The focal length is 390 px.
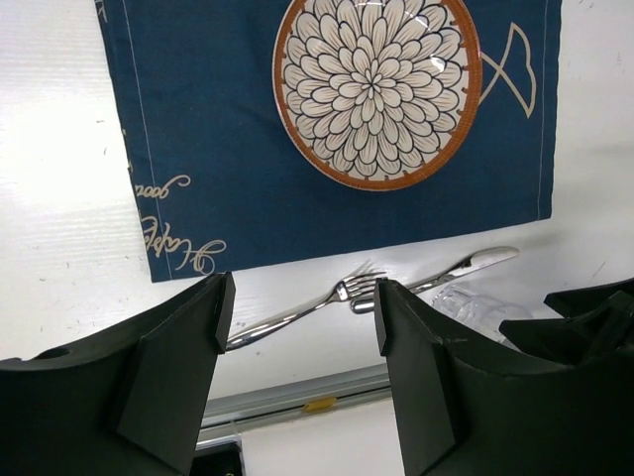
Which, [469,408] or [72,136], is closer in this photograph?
[469,408]

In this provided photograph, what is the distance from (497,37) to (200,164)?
0.339 meters

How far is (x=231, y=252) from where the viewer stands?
39.2 centimetres

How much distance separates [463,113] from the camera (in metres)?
0.389

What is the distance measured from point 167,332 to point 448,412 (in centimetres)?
6.6

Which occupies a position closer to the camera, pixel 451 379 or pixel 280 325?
pixel 451 379

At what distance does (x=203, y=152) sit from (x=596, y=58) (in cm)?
46.0

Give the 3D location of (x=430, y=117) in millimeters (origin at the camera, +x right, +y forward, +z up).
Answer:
(117, 401, 128)

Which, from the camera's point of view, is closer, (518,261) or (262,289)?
(262,289)

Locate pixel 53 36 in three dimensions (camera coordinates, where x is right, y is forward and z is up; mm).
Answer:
(-217, 318, 169)

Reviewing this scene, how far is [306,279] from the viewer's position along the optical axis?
42.3 centimetres

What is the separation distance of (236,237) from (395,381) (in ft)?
0.960

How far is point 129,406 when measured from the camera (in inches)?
3.01

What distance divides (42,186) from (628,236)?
69.4cm

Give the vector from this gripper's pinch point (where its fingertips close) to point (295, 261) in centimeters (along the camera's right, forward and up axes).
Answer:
(-1.7, 26.6, -0.4)

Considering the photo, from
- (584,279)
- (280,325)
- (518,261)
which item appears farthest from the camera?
(584,279)

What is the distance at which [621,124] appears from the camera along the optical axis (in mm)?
480

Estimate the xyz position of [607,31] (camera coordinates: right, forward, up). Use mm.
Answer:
(335, 445, 242)

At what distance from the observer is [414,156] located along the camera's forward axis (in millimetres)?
398

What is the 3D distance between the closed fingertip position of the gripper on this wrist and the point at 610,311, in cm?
24.5

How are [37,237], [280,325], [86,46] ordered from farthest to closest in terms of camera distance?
[280,325], [37,237], [86,46]

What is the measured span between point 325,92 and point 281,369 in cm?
30.0

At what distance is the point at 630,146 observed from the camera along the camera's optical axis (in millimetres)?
491

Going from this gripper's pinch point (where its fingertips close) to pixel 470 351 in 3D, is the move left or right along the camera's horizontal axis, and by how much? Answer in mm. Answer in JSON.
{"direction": "right", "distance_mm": 37}

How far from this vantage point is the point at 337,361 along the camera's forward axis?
0.457 m

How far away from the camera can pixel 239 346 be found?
41.9 cm

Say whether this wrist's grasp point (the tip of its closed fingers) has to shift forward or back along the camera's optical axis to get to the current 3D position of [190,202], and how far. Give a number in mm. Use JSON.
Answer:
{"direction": "forward", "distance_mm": 222}
